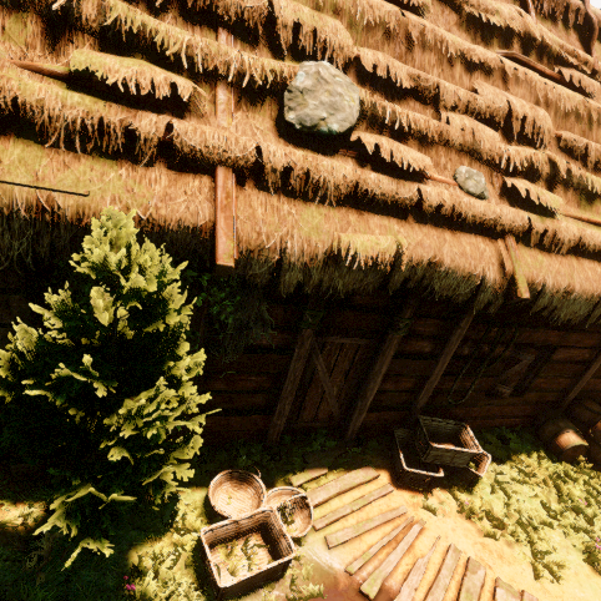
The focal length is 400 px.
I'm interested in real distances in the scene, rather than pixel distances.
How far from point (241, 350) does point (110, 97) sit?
2.98m

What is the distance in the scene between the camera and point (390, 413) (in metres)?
6.72

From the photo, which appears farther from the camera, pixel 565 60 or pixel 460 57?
pixel 565 60

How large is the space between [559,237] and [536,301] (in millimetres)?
1008

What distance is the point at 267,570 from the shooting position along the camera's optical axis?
4.19 m

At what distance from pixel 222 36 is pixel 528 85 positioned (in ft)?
16.4

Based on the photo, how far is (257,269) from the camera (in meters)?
4.17

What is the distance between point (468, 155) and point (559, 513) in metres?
6.07

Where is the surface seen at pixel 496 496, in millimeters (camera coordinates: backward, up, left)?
(-6484, -3352, -3342)

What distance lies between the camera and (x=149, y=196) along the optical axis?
12.2ft

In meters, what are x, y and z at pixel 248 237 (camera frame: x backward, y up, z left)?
(-4.01, 0.61, 0.51)

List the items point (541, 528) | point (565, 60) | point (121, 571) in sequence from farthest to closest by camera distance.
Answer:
point (565, 60), point (541, 528), point (121, 571)

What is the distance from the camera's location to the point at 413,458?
6.79m

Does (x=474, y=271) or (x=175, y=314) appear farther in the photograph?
(x=474, y=271)

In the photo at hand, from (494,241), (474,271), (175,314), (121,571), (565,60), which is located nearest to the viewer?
(175,314)

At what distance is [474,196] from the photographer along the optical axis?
5.52 meters

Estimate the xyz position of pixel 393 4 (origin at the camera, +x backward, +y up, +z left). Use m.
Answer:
(-5.97, 4.16, -1.32)

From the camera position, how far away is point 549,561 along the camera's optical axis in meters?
5.51

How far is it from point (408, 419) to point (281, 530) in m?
3.24

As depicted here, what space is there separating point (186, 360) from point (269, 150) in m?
2.29

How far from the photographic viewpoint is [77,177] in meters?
3.53

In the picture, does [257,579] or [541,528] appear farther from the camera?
[541,528]

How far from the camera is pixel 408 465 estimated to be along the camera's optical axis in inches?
260
